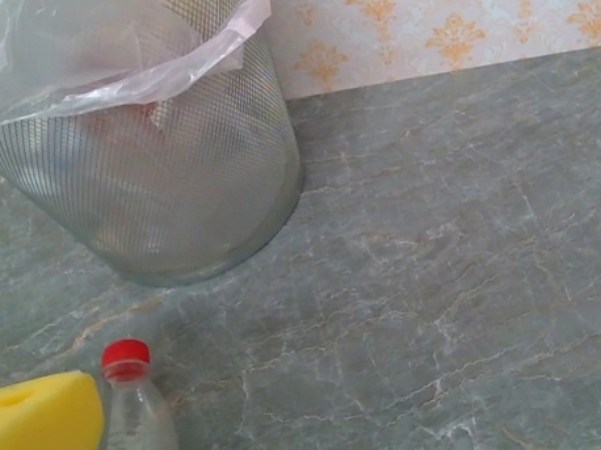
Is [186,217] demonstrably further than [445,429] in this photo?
Yes

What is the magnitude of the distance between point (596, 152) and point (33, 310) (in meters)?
0.515

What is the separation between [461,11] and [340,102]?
0.154m

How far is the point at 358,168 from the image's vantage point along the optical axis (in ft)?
1.582

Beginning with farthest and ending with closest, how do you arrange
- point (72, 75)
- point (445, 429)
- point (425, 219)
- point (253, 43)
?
point (425, 219) > point (253, 43) > point (445, 429) > point (72, 75)

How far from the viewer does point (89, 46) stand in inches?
10.06

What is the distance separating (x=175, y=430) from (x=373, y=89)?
380 millimetres

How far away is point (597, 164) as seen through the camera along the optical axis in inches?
15.97

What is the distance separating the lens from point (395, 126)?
504 mm

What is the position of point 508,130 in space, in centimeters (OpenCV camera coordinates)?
(19.4, -8.8, 45.9)

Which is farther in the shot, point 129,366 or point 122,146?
point 129,366

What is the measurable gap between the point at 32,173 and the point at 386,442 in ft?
0.942

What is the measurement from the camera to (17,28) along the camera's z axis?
23.2cm

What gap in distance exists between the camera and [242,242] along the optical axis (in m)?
0.435

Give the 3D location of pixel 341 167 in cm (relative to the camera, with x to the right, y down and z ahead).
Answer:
(4.0, -5.5, 48.8)

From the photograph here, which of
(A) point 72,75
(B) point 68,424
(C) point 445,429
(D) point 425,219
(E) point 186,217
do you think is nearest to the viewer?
(B) point 68,424

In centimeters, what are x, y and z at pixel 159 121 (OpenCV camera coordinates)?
(-8.7, -6.4, 32.5)

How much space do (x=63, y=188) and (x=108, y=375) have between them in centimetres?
13.1

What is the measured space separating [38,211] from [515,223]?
485 mm

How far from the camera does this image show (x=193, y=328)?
0.422 m

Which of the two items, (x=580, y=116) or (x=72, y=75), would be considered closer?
(x=72, y=75)

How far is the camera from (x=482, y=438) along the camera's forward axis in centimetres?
30.8

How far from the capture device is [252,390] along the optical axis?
14.74 inches
